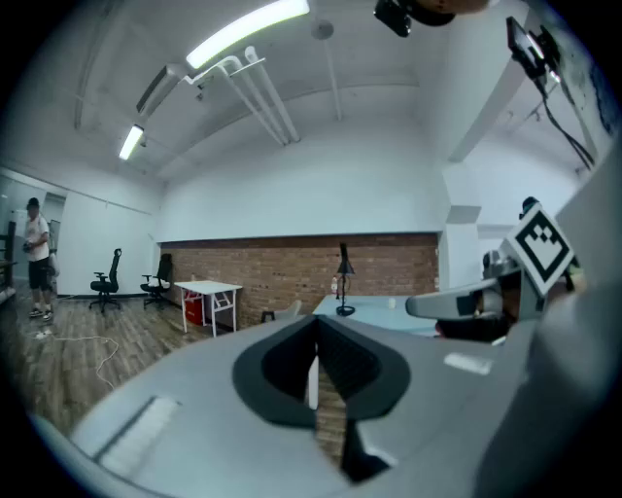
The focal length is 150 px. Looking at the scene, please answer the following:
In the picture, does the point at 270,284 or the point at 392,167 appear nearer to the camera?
the point at 392,167

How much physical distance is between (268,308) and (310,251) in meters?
0.927

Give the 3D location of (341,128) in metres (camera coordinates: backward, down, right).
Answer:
(-1.647, -1.549, 0.406)

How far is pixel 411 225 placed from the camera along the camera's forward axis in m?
1.307

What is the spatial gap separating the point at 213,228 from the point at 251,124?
170.2 centimetres

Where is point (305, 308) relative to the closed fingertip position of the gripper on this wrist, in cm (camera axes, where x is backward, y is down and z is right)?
(-152.1, 70.6, -7.4)

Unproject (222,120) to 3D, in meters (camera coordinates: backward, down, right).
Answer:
(-1.683, -1.969, -1.414)

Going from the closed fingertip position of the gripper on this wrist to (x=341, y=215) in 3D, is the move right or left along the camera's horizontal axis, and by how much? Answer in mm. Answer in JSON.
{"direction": "right", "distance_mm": 313}

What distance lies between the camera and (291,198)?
1700 millimetres

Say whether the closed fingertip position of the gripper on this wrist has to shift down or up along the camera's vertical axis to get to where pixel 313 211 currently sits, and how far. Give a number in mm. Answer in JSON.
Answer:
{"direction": "up", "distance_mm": 417}

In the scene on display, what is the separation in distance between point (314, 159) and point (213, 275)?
7.598 feet

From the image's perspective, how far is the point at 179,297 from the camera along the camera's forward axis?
7.714ft

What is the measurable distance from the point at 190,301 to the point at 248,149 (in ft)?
8.921

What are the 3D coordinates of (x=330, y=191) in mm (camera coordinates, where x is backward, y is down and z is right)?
(-1576, -595, 219)

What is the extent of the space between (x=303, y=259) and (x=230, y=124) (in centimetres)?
226.7

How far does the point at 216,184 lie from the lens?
7.049 ft

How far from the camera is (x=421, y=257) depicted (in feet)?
4.450

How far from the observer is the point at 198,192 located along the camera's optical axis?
2.286m

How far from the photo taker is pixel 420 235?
1382 mm

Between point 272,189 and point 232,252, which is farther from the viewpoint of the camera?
point 232,252

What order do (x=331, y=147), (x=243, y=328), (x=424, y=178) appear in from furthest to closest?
(x=243, y=328)
(x=331, y=147)
(x=424, y=178)

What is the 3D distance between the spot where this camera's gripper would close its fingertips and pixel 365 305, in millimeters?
1221

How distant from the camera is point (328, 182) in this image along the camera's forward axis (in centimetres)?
159.5

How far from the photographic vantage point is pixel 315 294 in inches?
63.94

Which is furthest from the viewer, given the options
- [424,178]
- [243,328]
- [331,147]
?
[243,328]

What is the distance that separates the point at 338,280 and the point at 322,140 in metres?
1.781

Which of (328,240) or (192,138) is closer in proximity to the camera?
(328,240)
